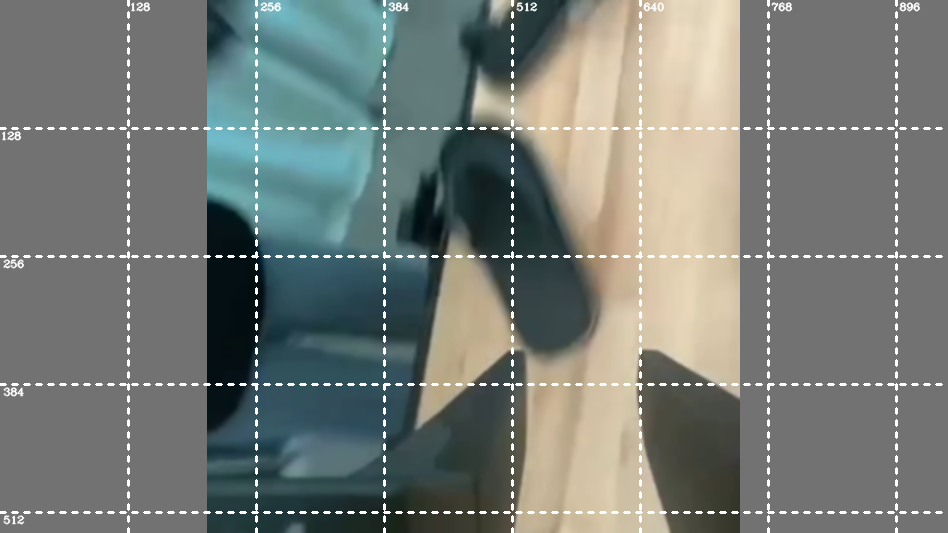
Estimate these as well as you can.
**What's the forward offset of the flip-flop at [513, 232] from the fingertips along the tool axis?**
The remaining forward travel before the fingers are even with the flip-flop at [513, 232] is 36.8 cm.

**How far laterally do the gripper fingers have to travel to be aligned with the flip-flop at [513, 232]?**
For the fingers to line up with the flip-flop at [513, 232], the hand should shift 3.8 cm left.

